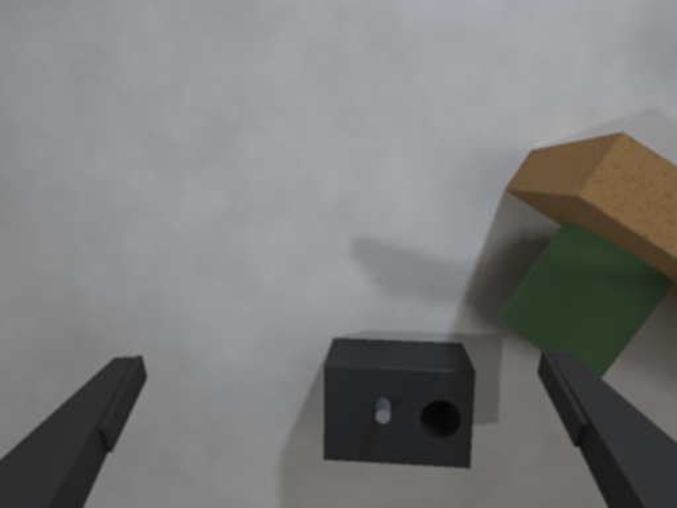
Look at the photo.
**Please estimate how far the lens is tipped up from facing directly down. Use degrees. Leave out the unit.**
10

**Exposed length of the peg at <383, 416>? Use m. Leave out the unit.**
0.011

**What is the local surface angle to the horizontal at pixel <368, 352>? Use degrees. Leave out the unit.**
90

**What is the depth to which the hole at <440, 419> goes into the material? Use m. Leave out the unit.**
0.028

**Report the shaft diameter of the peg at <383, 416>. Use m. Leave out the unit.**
0.006

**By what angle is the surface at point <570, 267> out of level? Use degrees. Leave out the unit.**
49

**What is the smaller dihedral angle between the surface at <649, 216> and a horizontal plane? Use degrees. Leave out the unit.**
0

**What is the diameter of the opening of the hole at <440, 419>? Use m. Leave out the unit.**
0.017

